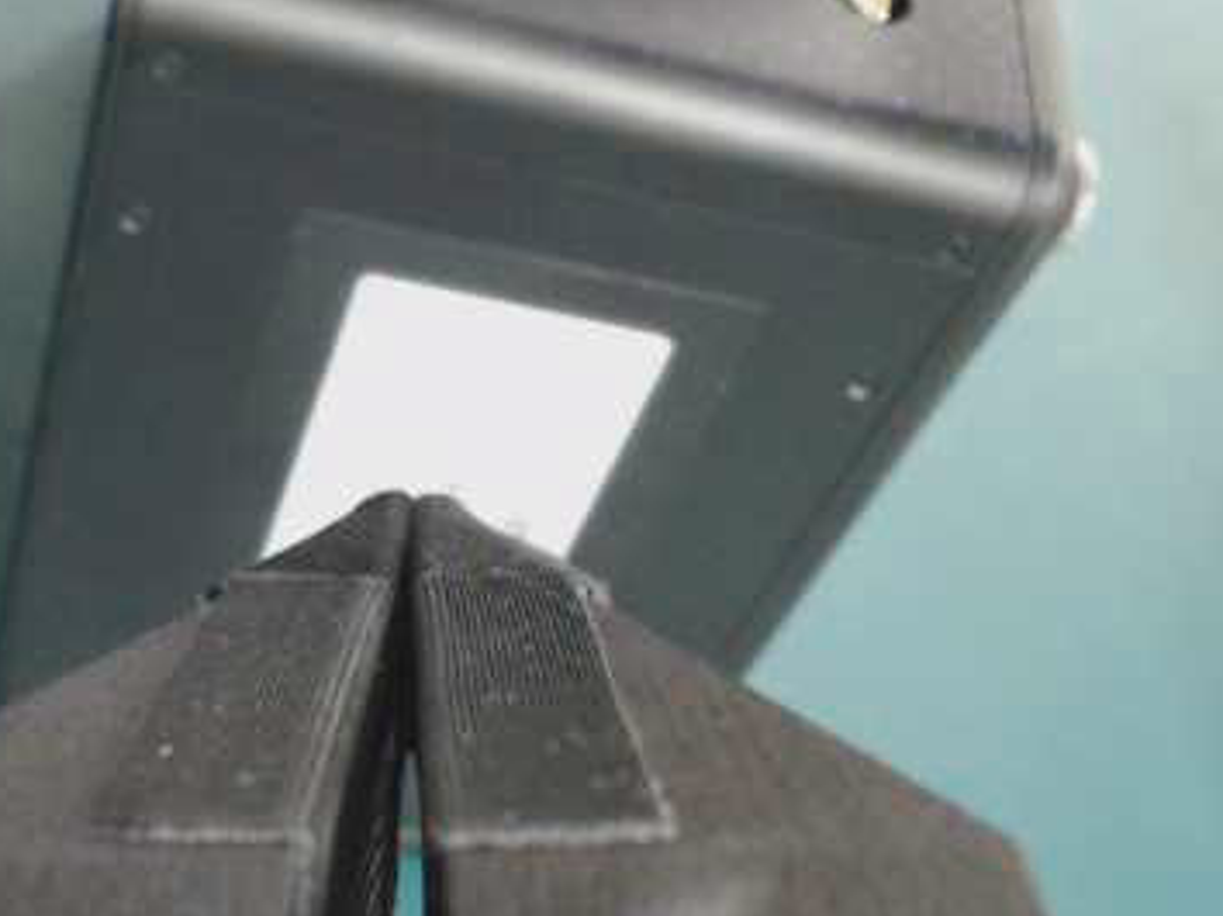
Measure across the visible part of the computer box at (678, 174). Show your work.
Actual size ~ 12.0 cm
Edges: (88, 174), (1079, 174)
Apparent size = 1079 - 88 = 991 px
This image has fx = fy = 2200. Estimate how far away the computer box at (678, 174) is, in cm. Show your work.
Depth = focal length * actual size / apparent size = 2200 * 12.0 / 991 = 26.6 cm
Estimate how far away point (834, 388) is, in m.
0.292
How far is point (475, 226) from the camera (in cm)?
27.0
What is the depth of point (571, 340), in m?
0.286
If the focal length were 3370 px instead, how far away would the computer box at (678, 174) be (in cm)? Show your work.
Depth = focal length * actual size / apparent size = 3370 * 12.0 / 991 = 40.8 cm
